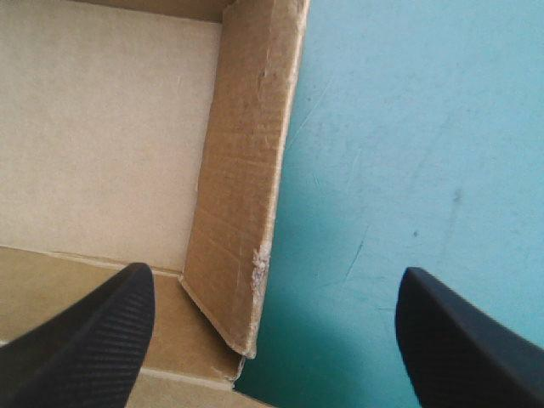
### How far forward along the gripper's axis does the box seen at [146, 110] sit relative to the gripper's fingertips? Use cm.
Approximately 18.0 cm

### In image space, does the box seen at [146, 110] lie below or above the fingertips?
Above

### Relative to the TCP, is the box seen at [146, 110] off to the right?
No

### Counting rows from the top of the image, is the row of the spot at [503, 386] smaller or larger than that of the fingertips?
Larger

